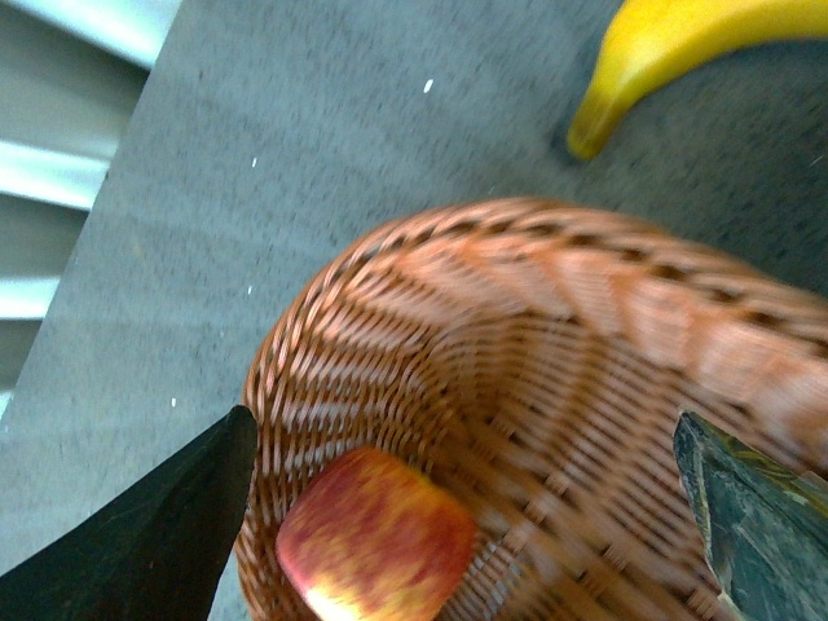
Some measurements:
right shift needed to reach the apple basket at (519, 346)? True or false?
true
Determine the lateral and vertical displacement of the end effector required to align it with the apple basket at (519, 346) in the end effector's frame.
right: 3.7 cm; down: 5.2 cm
